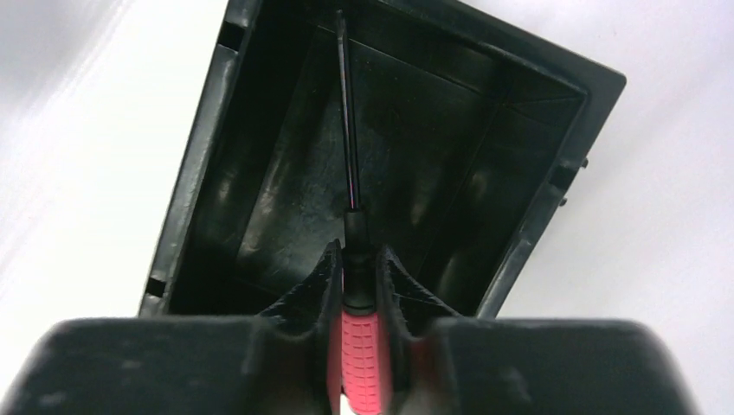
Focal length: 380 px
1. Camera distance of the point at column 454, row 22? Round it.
12 cm.
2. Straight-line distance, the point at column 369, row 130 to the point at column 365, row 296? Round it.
It comes to 9 cm.
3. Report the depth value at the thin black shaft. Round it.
Around 13 cm.
